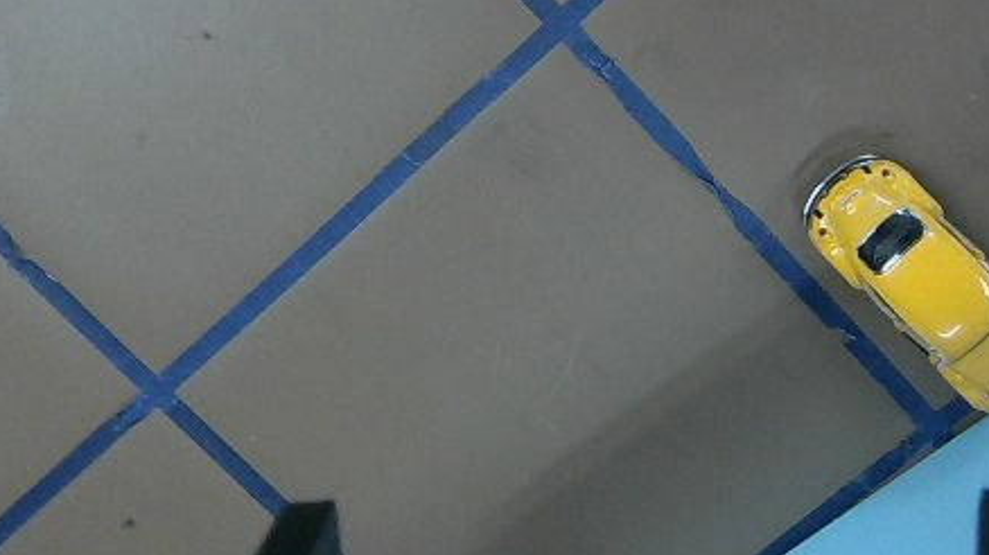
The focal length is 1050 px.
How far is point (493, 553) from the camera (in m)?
0.470
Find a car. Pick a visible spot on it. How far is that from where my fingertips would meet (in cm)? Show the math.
Where the fingertips would meet: at (650, 520), depth ≈ 16.0 cm
Car: at (877, 226), depth ≈ 40.6 cm
Ahead = object depth − fingertip depth = 40.6 − 16.0 = 24.6 cm
Right of the fingertips ≈ 10.6 cm
Down from the fingertips ≈ -2.5 cm
Distance = √(ahead² + right² + down²) = √(24.6² + 10.6² + (-2.5)²) = 26.9 cm
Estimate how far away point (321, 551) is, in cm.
13.6
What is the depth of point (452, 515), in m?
0.467
